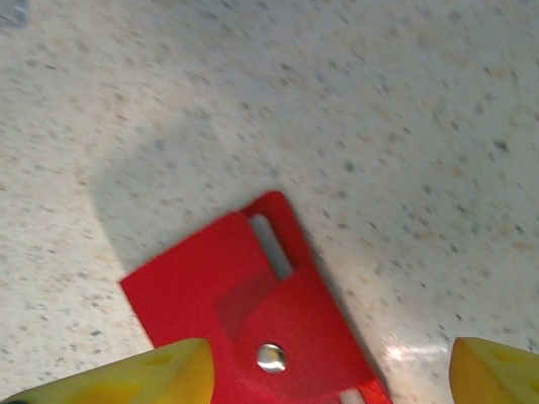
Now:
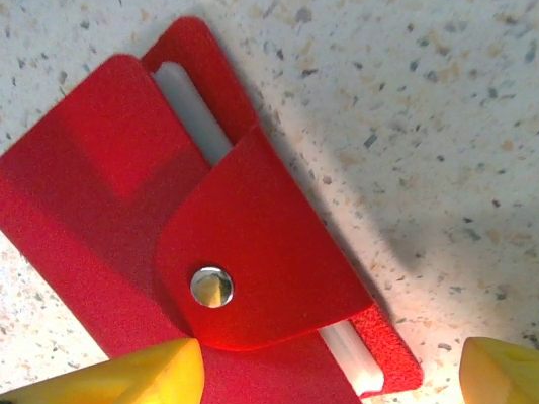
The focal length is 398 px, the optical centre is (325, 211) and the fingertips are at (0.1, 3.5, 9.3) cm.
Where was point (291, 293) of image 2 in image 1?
[322, 367]
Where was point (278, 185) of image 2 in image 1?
[319, 295]
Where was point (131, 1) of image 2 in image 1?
[240, 176]
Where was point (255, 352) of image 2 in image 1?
out of view
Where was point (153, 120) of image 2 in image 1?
[246, 250]
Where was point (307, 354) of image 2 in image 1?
out of view
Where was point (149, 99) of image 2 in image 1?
[246, 238]
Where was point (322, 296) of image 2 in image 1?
[342, 370]
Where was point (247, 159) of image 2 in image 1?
[301, 278]
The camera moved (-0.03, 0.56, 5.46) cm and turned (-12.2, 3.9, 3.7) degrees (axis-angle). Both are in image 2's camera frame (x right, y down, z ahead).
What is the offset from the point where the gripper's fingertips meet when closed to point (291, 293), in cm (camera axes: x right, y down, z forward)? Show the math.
Match in image 1: (322, 367)
Lens distortion: small, but the parallax is too slight for a reliable depth
Estimated depth: about 9.0 cm
Right of the camera = (x - centre x) * depth / focal length = (291 - 325) * 9.0 / 398 = -0.8 cm
Down from the camera = (y - centre y) * depth / focal length = (293 - 211) * 9.0 / 398 = 1.9 cm
Offset = (right, down, depth) - fingertips = (-0.8, 1.9, 9.0) - (0.1, 3.5, 9.3) = (-0.9, -1.6, -0.3) cm
Would the fingertips close on that exact spot? maybe
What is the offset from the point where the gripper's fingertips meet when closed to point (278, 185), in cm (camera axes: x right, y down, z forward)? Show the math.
Match in image 1: (319, 295)
Lens distortion: small
With the camera's turn undone = (319, 295) rotated by (12.2, -3.9, -3.7) degrees = (295, 210)
Shift in y = 210 - 185 = 25 px
Pixels from centre = 210 - 211 = -1 px
Depth = (focal length * move down - pixels from centre * move ahead) / shift = (398 * 0.56 - (-1) * 5.46) / 25 = (222.88 - (-5.46)) / 25 = 228.34 / 25 = 9.1 cm
Right of the camera = (x - centre x) * depth / focal length = (278 - 325) * 9.1 / 398 = -1.1 cm
Down from the camera = (y - centre y) * depth / focal length = (185 - 211) * 9.1 / 398 = -0.6 cm
Offset = (right, down, depth) - fingertips = (-1.1, -0.6, 9.1) - (0.1, 3.5, 9.3) = (-1.2, -4.1, -0.2) cm
Would the fingertips close on that exact spot? no
